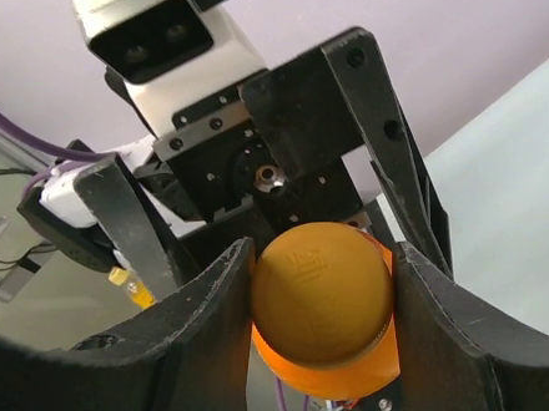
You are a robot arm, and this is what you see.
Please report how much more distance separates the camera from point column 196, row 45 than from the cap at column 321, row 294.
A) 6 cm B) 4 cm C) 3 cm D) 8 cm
D
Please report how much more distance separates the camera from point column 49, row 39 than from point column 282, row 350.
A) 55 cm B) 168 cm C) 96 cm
A
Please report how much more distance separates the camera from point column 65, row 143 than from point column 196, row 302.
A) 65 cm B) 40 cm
A
